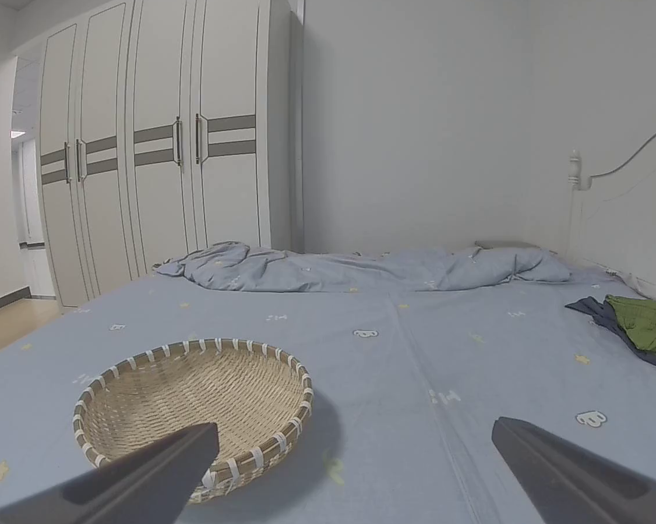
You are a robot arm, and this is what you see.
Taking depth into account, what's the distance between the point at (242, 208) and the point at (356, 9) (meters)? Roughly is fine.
1.48 meters
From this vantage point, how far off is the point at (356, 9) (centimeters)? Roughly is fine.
160 centimeters
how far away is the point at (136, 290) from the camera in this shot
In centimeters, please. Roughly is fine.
96 centimeters
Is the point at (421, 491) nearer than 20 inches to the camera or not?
Yes
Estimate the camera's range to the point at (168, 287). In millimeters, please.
969 millimeters
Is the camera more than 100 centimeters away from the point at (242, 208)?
Yes
